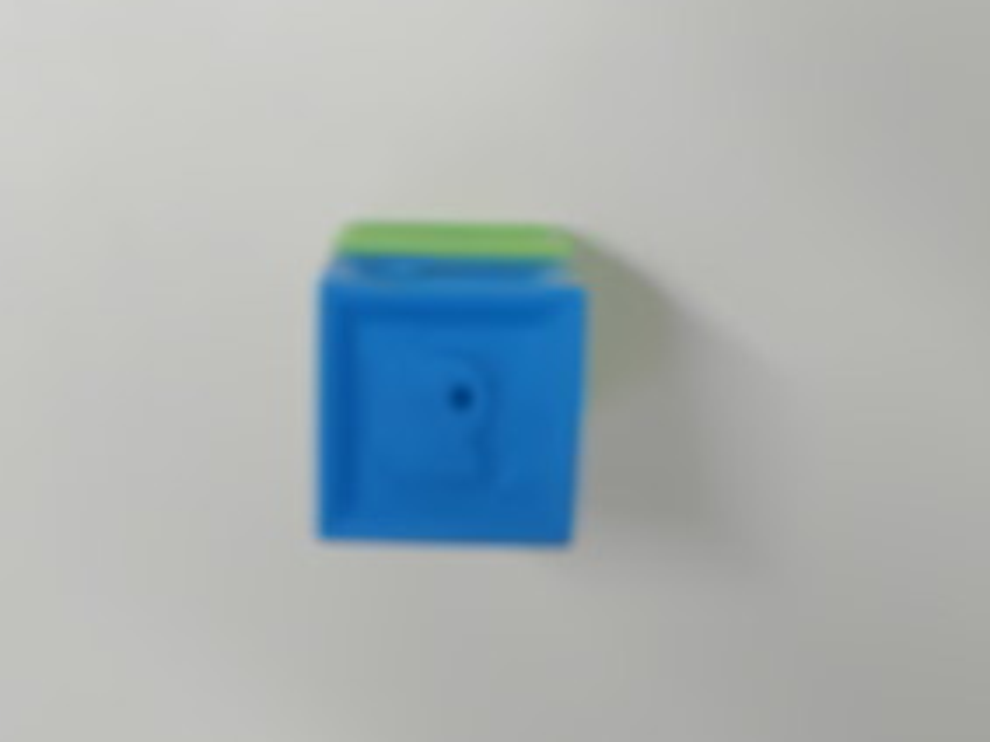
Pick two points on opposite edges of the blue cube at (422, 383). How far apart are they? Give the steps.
True size ≈ 5.3 cm
Opposite edges: (325, 382), (584, 387)
Size in the image = sqrt((584 - 325)^2 + (387 - 382)^2) = 259 px
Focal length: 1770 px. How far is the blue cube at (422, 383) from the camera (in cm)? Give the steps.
Depth = focal length * true size / size in the image = 1770 * 5.3 / 259 = 36.2 cm
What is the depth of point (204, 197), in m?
0.447
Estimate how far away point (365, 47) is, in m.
0.437
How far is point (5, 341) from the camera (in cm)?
45.8
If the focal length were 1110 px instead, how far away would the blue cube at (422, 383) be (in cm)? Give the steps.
Depth = focal length * true size / size in the image = 1110 * 5.3 / 259 = 22.7 cm
